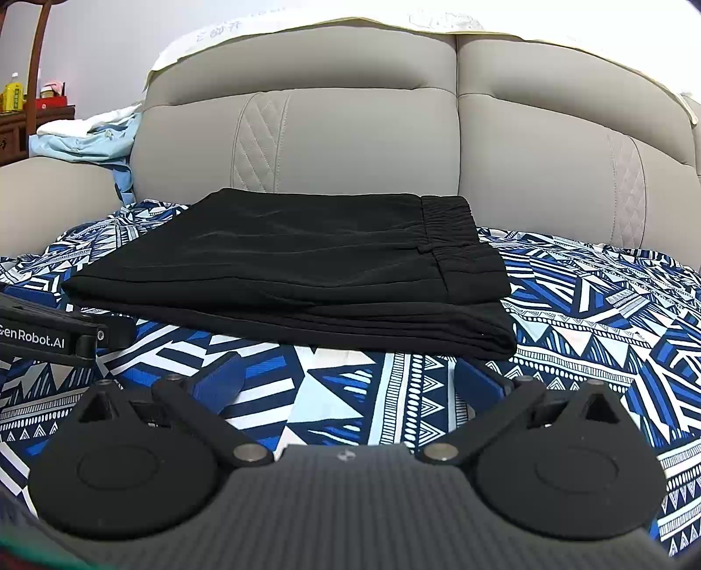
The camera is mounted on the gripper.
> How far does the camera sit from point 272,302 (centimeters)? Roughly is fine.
Roughly 17 centimeters.
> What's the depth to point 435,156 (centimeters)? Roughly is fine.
Roughly 48 centimeters.
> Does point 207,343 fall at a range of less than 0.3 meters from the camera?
Yes.
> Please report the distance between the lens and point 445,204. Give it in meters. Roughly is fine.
Roughly 0.30 meters.
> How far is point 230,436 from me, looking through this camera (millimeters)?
Roughly 64 millimeters.
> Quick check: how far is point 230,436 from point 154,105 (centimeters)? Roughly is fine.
Roughly 78 centimeters.
